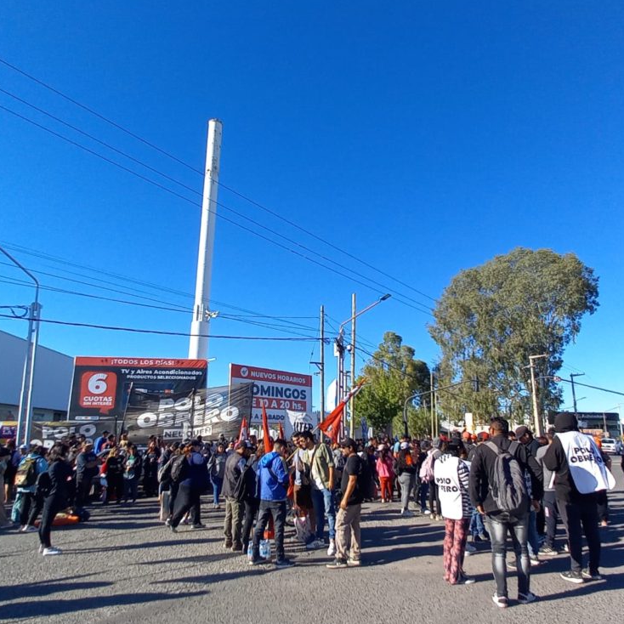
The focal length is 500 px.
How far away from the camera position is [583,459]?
18.2 feet

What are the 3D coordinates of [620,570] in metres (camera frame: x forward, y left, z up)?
(5.94, -3.93, -3.31)

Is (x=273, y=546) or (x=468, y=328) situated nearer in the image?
(x=273, y=546)

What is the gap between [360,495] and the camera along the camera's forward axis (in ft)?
21.9

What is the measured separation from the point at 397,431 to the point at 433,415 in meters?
10.7

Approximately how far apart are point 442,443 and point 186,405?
805 inches

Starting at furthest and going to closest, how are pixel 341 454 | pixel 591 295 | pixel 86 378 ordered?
pixel 591 295 > pixel 86 378 > pixel 341 454

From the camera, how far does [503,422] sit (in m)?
5.59

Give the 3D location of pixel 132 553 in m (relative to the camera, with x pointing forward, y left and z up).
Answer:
(7.71, 2.82, -3.84)

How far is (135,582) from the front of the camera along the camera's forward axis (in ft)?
20.2

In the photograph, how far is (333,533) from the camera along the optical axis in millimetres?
7356

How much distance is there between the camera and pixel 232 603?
527 centimetres

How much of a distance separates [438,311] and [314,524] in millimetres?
33311

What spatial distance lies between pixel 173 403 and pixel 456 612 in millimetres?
23615

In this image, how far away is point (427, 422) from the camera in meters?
63.3

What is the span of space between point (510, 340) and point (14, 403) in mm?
43918

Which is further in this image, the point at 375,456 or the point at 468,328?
the point at 468,328

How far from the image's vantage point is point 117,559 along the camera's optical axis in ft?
24.0

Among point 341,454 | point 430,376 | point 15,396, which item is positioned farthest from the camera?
point 430,376

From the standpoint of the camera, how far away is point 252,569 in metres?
6.63

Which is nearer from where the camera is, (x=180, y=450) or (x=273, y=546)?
(x=273, y=546)

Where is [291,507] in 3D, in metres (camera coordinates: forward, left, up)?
(9.26, 0.39, -3.76)

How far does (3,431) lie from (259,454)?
20977mm
